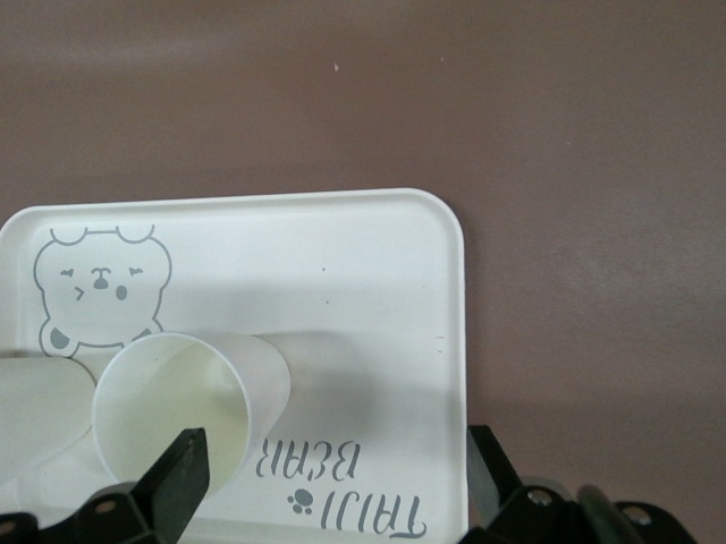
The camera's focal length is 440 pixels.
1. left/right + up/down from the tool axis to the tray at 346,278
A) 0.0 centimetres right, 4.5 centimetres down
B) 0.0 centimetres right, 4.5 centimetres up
B)
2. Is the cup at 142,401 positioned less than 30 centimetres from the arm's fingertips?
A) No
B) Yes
B)
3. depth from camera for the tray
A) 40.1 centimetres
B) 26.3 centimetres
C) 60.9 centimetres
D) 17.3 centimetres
B)
